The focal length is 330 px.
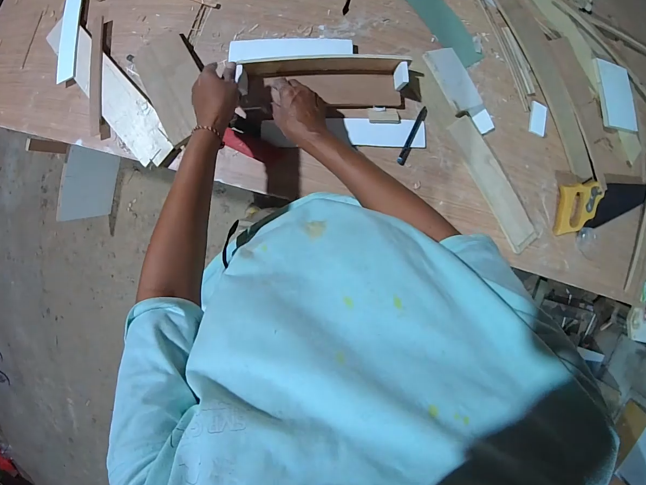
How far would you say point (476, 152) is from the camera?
18.88 inches

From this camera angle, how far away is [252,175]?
51.5cm

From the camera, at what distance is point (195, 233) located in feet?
1.117

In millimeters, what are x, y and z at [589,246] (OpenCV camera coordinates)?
(563, 18, 535)

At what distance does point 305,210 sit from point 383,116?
0.822 ft

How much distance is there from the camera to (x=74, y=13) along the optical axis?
430 mm

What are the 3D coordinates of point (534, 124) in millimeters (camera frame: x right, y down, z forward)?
(394, -209, 495)

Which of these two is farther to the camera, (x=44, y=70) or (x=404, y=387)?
(x=44, y=70)

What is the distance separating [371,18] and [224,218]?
0.948 metres

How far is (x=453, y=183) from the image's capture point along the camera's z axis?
51.8 cm

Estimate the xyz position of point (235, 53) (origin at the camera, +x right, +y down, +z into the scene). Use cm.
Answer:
(-14.0, -30.3, 46.2)

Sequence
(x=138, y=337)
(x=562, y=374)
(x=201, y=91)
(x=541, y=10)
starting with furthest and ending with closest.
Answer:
(x=541, y=10) > (x=201, y=91) > (x=138, y=337) > (x=562, y=374)

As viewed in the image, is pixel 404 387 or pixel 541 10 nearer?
pixel 404 387

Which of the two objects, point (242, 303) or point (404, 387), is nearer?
point (404, 387)

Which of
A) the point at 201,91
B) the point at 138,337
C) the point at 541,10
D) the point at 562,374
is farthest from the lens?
the point at 541,10

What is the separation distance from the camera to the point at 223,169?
0.516m

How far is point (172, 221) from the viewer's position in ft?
1.050

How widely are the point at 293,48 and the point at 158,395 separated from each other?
19.66 inches

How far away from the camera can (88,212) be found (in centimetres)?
105.4

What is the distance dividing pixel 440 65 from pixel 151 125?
19.14 inches

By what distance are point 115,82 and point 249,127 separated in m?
0.285

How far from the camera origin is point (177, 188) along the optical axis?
331 mm

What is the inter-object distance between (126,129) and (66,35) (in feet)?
1.014
